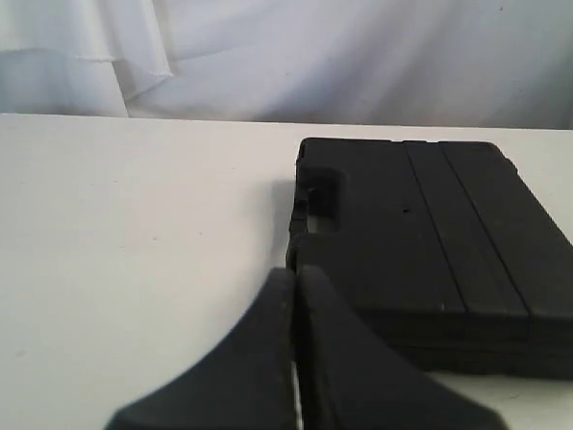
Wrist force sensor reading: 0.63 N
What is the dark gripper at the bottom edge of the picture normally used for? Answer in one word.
Grasping

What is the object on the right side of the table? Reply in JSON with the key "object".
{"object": "black case"}

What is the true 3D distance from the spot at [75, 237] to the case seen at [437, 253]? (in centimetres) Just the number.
33.1

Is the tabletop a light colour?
Yes, it is.

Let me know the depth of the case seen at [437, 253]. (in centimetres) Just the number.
34.1

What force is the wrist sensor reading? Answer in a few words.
0.63 N

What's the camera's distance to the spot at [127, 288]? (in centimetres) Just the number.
39.8

